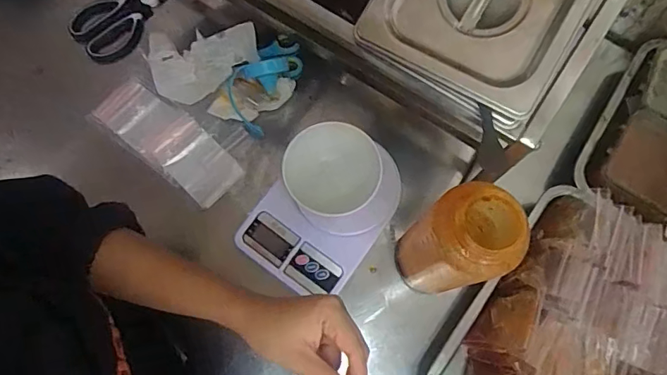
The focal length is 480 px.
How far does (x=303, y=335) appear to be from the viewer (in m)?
0.375

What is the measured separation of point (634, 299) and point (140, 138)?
23.96 inches

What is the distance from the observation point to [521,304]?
1.681 feet

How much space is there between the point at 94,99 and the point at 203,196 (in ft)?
0.687

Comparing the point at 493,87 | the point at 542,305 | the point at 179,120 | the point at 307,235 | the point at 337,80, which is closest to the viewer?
the point at 493,87

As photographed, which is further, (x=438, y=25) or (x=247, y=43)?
(x=247, y=43)

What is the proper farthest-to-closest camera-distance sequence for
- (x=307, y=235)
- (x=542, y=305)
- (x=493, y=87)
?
(x=307, y=235) → (x=542, y=305) → (x=493, y=87)

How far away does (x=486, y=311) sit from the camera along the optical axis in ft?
1.748

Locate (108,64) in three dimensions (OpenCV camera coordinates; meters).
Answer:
(-0.312, -0.171, 0.671)

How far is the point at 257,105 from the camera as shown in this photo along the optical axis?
24.14 inches

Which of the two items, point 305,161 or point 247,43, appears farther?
point 247,43

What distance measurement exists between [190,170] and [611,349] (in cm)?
52.0

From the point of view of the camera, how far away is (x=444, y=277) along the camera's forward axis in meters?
0.511

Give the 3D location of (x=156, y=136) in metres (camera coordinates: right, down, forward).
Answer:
(-0.226, -0.065, 0.618)

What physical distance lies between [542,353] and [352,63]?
395 mm

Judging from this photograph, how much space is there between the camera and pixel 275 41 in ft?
2.151

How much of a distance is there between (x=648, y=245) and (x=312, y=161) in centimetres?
38.2

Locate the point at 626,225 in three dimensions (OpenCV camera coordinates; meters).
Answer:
(0.322, 0.042, 0.530)

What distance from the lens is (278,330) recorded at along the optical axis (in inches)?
14.98

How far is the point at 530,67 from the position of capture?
387 millimetres

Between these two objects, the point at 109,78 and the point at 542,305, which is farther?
the point at 109,78

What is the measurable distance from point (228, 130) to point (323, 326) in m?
0.340

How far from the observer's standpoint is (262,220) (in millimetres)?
571
